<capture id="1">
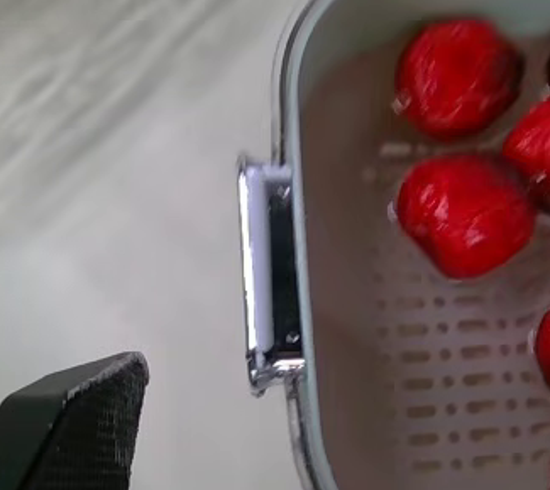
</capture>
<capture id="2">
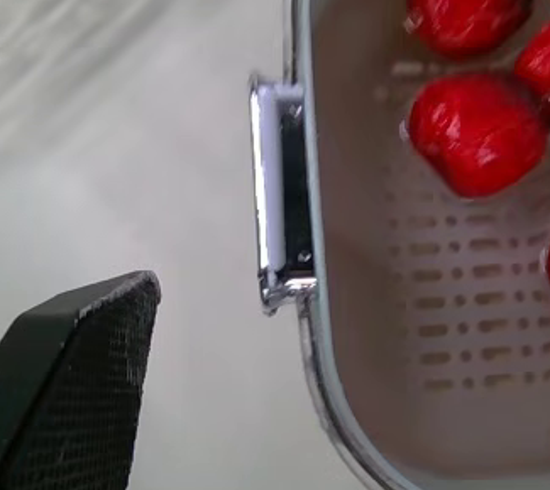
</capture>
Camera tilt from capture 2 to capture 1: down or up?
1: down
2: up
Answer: 2
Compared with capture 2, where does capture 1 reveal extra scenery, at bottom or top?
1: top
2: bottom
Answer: 1
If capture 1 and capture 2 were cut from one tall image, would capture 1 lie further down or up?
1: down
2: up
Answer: 2
